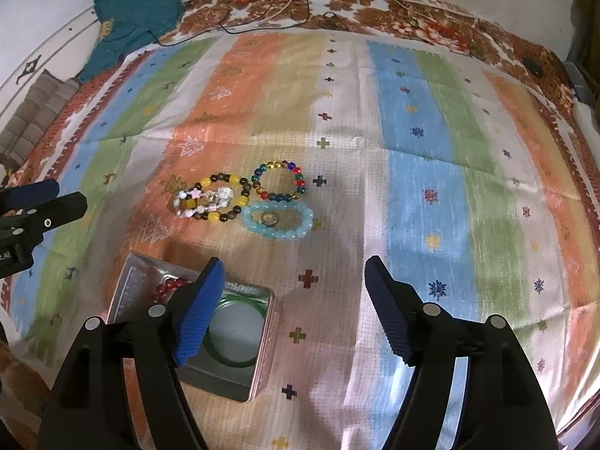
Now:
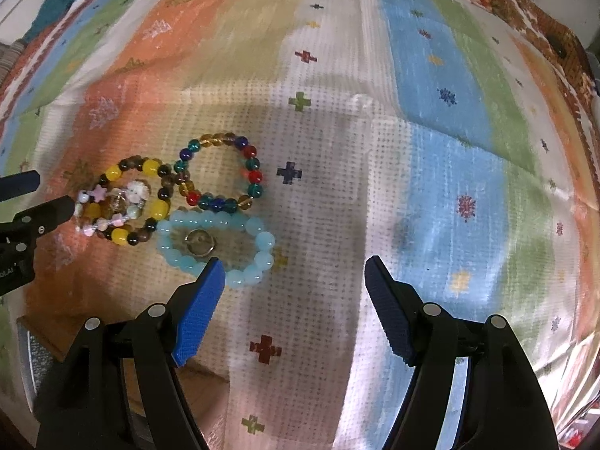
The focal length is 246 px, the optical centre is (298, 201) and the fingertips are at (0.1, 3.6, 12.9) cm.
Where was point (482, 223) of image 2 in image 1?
[444, 205]
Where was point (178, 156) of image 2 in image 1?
[253, 173]
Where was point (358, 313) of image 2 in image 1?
[363, 250]
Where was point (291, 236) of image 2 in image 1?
[322, 211]
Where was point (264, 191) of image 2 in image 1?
[306, 189]
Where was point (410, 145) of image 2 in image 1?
[388, 162]
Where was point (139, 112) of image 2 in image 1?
[220, 148]
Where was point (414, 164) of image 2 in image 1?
[391, 172]
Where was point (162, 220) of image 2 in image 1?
[245, 206]
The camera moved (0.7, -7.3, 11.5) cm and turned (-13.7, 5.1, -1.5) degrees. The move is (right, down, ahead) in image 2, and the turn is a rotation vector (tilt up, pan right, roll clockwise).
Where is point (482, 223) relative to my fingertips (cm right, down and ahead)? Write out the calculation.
Same point in image 1: (444, 205)
Lens distortion: significant, but it mostly cancels in the depth
With the camera's turn undone = (444, 205) rotated by (13.7, -5.1, 1.5) degrees = (419, 150)
Shift in y = 150 - 223 = -73 px
Pixels from centre = 150 - 201 = -51 px
Depth = (focal length * move down - pixels from centre * move ahead) / shift = (246 * (-7.3) - (-51) * 11.5) / (-73) = (-1795.8 - (-586.5)) / (-73) = -1209.3 / (-73) = 16.6 cm
Right of the camera ≈ 15.7 cm
Down from the camera ≈ 1.8 cm
From the fingertips = (right, down, depth) - fingertips = (15.7, 1.8, 16.6) - (0.1, 3.6, 12.9) = (15.6, -1.8, 3.7) cm
Is that point where the fingertips would close? no
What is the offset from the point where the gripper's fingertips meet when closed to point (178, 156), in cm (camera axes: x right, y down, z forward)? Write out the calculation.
Same point in image 1: (253, 173)
Lens distortion: too large to triangulate
Estimated depth ≈ 16.3 cm
Right of the camera ≈ -8.9 cm
Down from the camera ≈ -3.3 cm
From the fingertips = (right, down, depth) - fingertips = (-8.9, -3.3, 16.3) - (0.1, 3.6, 12.9) = (-9.0, -6.9, 3.4) cm
Is that point where the fingertips would close? no
